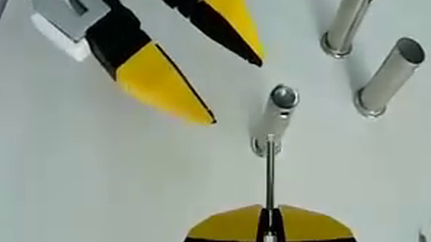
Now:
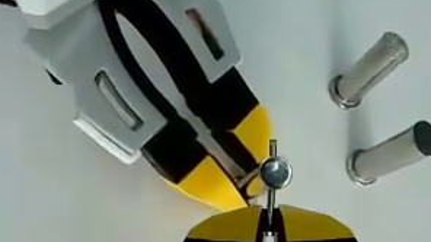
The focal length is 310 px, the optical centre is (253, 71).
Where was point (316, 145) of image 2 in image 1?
[322, 91]
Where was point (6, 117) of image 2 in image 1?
[40, 137]
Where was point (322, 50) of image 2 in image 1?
[305, 15]
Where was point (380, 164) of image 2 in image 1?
[381, 89]
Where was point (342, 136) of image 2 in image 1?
[344, 80]
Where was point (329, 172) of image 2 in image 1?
[340, 112]
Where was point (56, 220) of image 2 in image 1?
[104, 214]
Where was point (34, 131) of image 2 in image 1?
[68, 142]
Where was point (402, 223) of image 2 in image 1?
[422, 144]
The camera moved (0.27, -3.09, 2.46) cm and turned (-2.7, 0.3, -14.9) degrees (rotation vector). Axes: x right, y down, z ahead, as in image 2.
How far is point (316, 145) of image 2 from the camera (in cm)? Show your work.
Same point in image 1: (322, 91)
Lens distortion: small
Corrected for the turn = (322, 91) rotated by (2.7, -0.3, 14.9) degrees = (315, 93)
Parallax in y = 93 - 145 = -52 px
Pixels from centre = 93 - 71 = 22 px
Depth = (focal length * move down - pixels from centre * move ahead) / parallax = (310 * (-3.09) - 22 * 2.46) / (-52) = (-957.9 - 54.12) / (-52) = -1012.02 / (-52) = 19.5 cm
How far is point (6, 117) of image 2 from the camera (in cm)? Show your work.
Same point in image 1: (40, 137)
Lens distortion: too large to triangulate
Estimated depth ~ 14.7 cm
